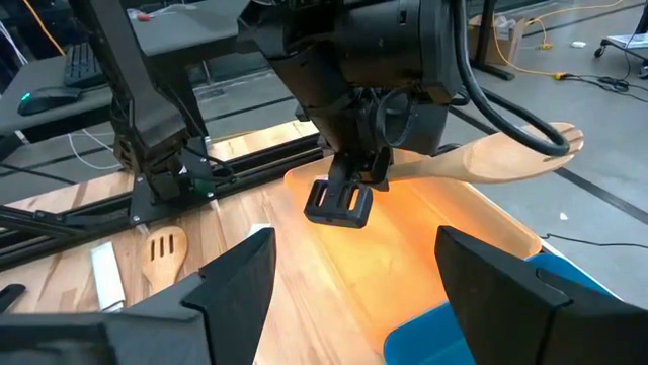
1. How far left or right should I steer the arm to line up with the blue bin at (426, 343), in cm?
right: 7.2 centimeters
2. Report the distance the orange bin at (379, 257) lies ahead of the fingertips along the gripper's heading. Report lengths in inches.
9.6 inches
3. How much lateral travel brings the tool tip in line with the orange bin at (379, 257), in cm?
right: 4.7 centimeters
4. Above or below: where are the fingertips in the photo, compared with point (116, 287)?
above
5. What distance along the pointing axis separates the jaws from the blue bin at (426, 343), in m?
0.120 meters
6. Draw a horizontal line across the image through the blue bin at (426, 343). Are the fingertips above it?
yes
